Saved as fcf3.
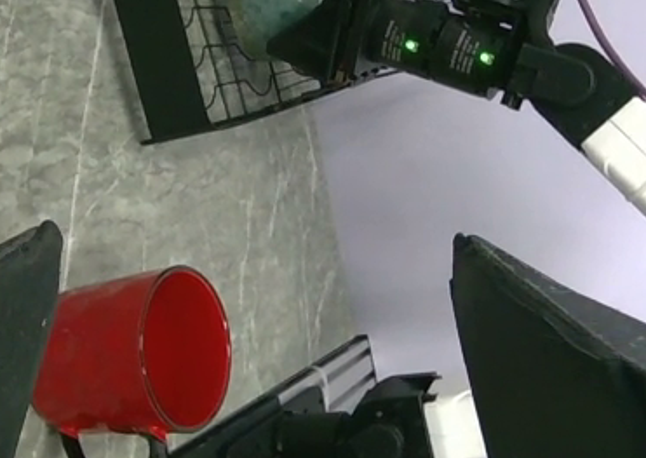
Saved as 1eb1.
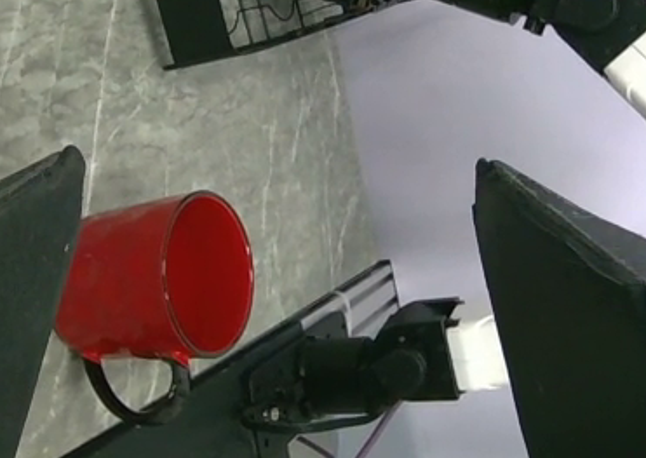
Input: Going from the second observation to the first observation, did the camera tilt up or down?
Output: up
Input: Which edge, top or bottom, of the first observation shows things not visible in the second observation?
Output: top
